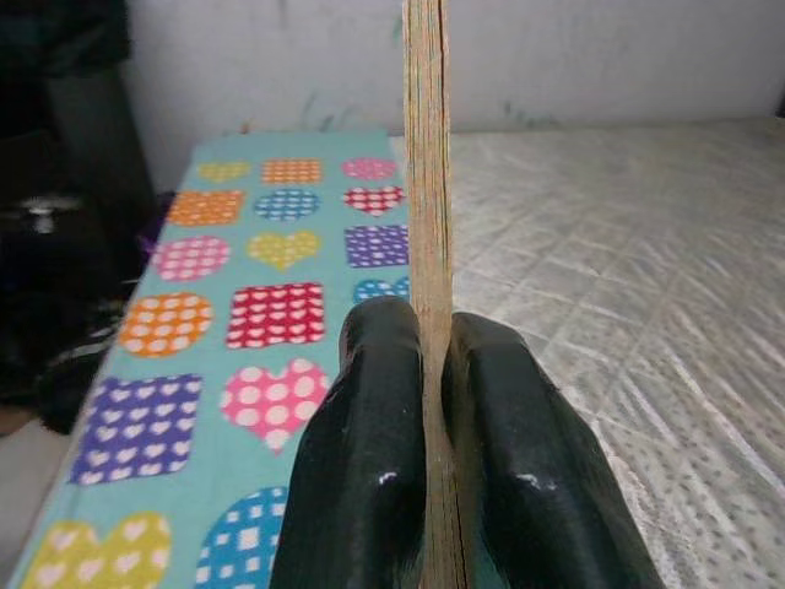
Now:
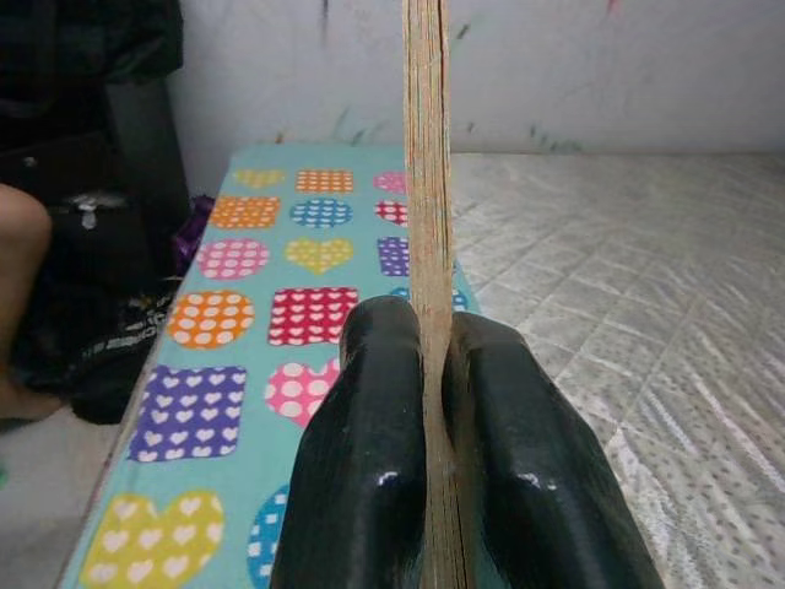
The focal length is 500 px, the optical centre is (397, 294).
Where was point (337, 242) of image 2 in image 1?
[303, 235]
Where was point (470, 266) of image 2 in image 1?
hidden
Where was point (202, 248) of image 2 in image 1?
[160, 249]
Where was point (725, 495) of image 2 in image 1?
[705, 485]
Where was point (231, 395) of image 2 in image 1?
[184, 406]
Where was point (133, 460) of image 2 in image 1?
[74, 484]
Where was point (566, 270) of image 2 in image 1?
[541, 252]
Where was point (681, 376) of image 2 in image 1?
[660, 359]
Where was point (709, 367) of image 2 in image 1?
[689, 348]
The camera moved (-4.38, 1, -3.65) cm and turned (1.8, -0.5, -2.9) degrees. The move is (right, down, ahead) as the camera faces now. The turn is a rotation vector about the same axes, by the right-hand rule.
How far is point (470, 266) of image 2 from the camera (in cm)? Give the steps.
In image 1: hidden, so can't triangulate
Depth by eye ≈ 88.9 cm
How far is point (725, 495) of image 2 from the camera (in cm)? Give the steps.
In image 1: (705, 485)
Lens distortion: small
With the camera's turn undone = (705, 485) rotated by (-1.8, 0.5, 2.9) degrees = (704, 520)
Shift in y = 520 − 495 = 25 px
Pixels from centre = 520 − 294 = 226 px
Depth = (focal length × move down − pixels from centre × move ahead) / shift = (500 × 1 − 226 × (-3.65)) / 25 = (500 − (-824.9)) / 25 = 1324.9 / 25 = 53.0 cm
